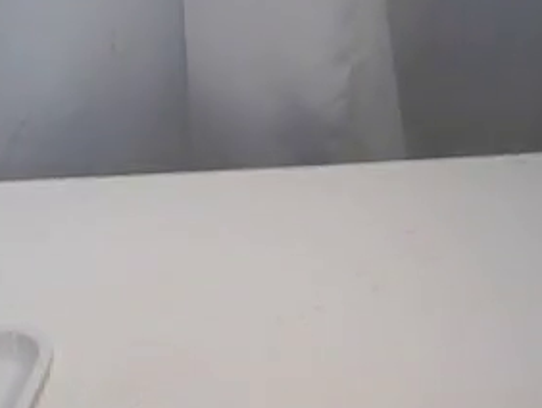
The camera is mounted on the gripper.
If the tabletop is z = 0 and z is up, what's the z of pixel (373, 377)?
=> 0 centimeters
